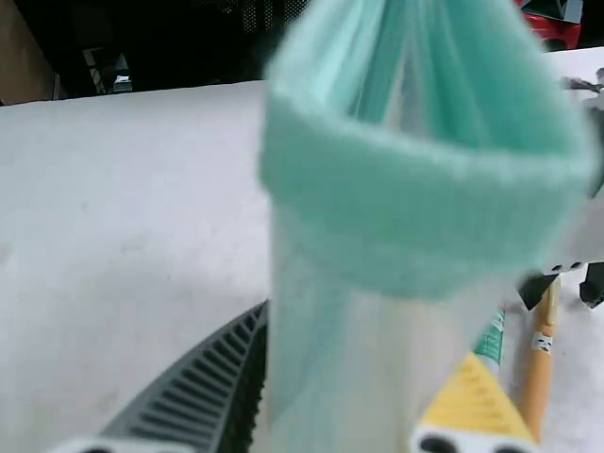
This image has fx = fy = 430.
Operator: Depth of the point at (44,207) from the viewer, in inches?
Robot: Somewhere near 13.3 in.
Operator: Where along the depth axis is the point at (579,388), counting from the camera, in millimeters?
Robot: The point at (579,388) sits about 245 mm away.
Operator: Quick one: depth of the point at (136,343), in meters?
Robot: Estimated at 0.260 m.
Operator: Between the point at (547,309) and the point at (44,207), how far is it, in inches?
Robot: approx 14.6 in
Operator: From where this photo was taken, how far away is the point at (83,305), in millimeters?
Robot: Depth: 277 mm.
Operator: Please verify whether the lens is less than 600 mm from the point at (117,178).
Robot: yes
